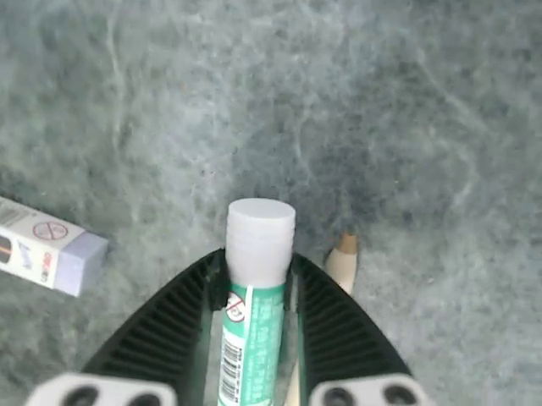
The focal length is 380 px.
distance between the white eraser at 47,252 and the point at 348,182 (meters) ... 0.097
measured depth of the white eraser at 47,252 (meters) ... 0.120
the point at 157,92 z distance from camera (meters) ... 0.117
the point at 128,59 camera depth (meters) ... 0.115
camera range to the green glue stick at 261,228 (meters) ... 0.108
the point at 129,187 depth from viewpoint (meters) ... 0.128
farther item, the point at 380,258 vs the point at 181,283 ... point at 380,258
